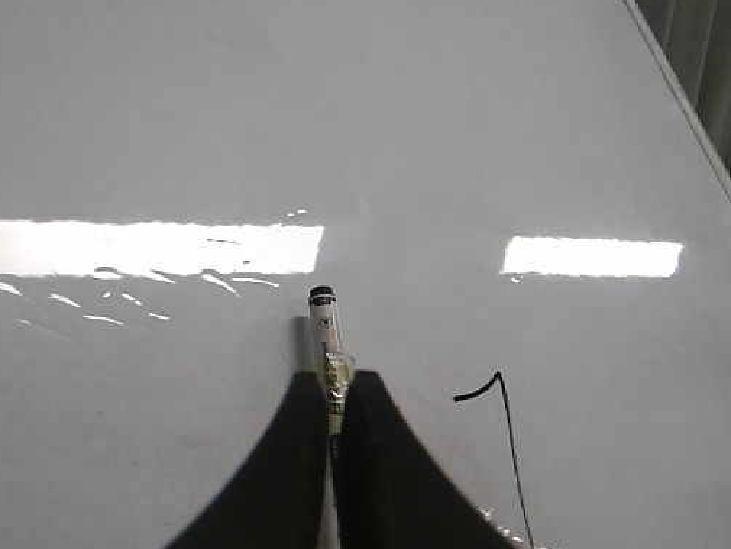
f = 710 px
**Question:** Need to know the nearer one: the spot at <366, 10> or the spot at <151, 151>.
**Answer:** spot at <151, 151>

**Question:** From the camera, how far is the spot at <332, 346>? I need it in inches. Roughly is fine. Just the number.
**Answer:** 15

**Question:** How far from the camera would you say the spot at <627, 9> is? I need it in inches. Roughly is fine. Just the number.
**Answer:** 29

